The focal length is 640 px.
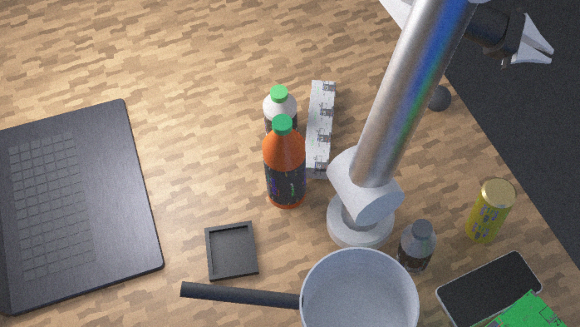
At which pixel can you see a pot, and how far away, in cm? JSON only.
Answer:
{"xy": [341, 305], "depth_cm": 100.4}

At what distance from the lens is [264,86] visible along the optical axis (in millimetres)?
1237

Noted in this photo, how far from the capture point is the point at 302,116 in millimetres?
1198

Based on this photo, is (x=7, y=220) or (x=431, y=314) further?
(x=7, y=220)

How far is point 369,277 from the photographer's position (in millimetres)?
1026

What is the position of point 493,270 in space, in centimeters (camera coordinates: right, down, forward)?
(32.6, 17.0, 102.1)

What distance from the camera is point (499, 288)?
100.5cm

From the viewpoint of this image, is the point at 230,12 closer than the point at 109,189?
No

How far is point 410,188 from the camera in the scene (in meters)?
1.112

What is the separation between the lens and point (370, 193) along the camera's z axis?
0.916m

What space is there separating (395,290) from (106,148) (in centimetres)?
56.0

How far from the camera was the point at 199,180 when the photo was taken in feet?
3.717

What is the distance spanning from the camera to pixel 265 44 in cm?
129.3

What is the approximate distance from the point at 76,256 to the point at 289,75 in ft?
1.663

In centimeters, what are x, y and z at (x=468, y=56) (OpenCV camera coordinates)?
(68.2, -40.7, 243.4)

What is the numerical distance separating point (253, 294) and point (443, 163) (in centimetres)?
43.4

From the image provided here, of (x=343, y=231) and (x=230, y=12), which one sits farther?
(x=230, y=12)

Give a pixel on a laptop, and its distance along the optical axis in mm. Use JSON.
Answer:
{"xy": [46, 210], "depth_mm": 1098}

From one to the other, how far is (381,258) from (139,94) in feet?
1.882

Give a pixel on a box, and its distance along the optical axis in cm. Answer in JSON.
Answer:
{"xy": [319, 128], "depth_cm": 113.9}
